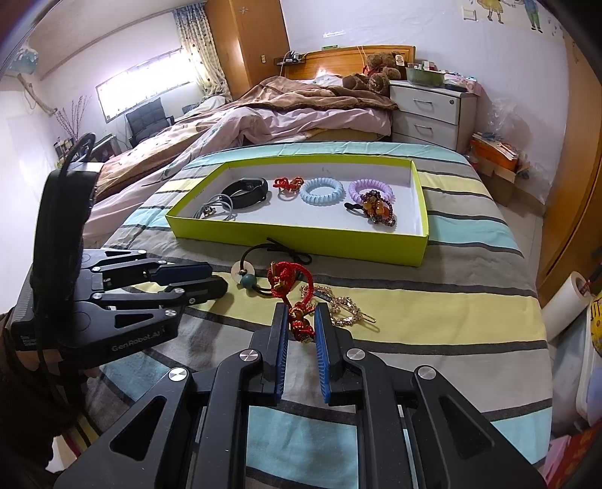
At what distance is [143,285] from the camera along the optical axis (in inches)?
8.45

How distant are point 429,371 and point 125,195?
810 mm

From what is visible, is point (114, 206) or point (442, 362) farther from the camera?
point (114, 206)

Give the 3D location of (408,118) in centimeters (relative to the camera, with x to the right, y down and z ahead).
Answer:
(56.9, -70.1, 96.4)

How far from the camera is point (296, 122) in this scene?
85.8 centimetres

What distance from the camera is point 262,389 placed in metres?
0.067

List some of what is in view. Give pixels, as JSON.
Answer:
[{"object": "red knotted cord charm", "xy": [299, 320]}]

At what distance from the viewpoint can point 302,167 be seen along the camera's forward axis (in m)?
0.311

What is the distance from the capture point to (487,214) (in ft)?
0.671

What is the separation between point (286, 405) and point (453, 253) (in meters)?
0.185

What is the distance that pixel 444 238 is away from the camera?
193 mm

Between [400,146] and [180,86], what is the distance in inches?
116.24

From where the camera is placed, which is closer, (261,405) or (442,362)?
(261,405)

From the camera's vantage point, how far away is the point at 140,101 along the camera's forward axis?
1834mm

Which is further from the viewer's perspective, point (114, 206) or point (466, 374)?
point (114, 206)

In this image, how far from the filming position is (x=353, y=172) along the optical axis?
289 mm

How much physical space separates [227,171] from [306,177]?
0.429 feet

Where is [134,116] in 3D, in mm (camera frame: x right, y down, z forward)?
(-1852, -1529, 1763)
